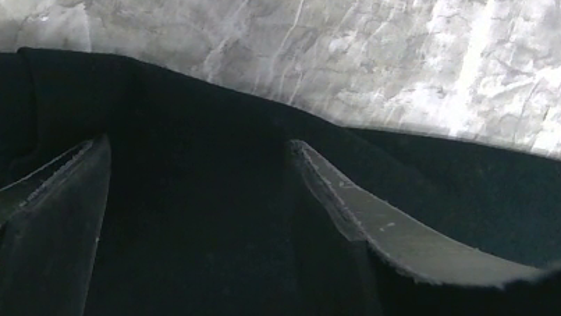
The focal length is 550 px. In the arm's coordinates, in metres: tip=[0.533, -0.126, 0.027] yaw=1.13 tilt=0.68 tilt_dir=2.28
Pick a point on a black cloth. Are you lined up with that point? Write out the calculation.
Black cloth: pixel (194, 298)
Where the gripper would land, going straight down: (187, 142)
Error right in the picture ≈ 0.001 m
Error up in the picture ≈ -0.051 m
Picture right, in the arm's axes = (cos(yaw), sin(yaw)) = (cos(1.13), sin(1.13)) = (0.427, 0.904)
Picture up, in the arm's axes = (-sin(yaw), cos(yaw)) = (-0.904, 0.427)
Move = error right × picture right + error up × picture up = 0.001 × (0.427, 0.904) + (-0.051) × (-0.904, 0.427) = (0.047, -0.021) m
New position = tip + move = (0.533, -0.126) + (0.047, -0.021) = (0.580, -0.147) m
Distance to move = √(0.047² + (-0.021)²) = 0.051 m
Lined up (within 0.02 m)? 0.051 ≥ 0.02, so no
